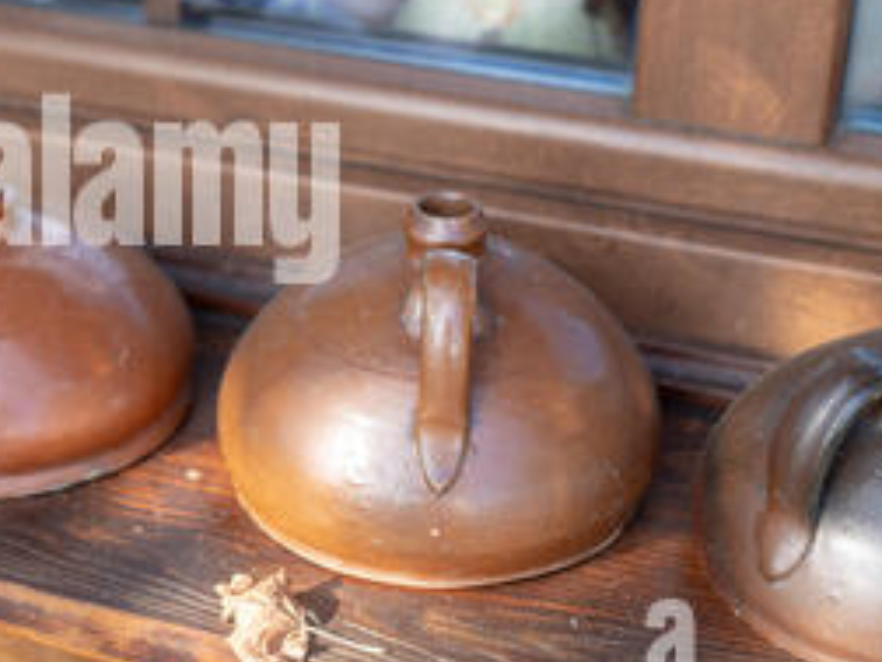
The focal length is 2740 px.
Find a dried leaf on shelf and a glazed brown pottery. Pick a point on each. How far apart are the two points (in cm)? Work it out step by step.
Dried leaf on shelf: pixel (264, 621), depth ~ 154.3 cm
Glazed brown pottery: pixel (439, 411), depth ~ 152.7 cm
Gap in the image plane ~ 15.3 cm
Depth gap = 154.3 - 152.7 = 1.6 cm
Total distance = sqrt(gap in the image plane**2 + depth gap**2) = sqrt(15.3**2 + 1.6**2) = 15.4 cm
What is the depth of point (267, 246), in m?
1.83
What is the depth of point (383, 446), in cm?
154.3
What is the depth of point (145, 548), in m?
1.63
